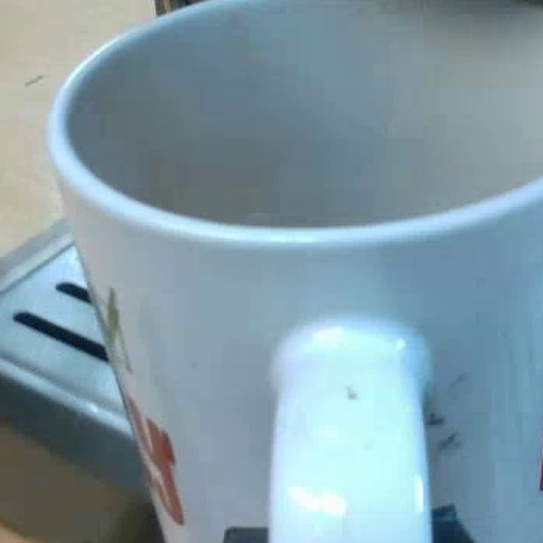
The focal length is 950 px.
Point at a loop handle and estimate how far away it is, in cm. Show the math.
Pixel: (349, 504)
Edges: (269, 526), (431, 526)
Apparent size = 431 - 269 = 162 px
True size: about 1.6 cm
Distance from the camera = focal length * true size / apparent size = 950 * 1.6 / 162 = 9.4 cm
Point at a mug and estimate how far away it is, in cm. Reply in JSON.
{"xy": [341, 271], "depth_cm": 11.3}
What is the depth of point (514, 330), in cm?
12.7
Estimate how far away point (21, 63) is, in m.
0.515
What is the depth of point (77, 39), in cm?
53.2
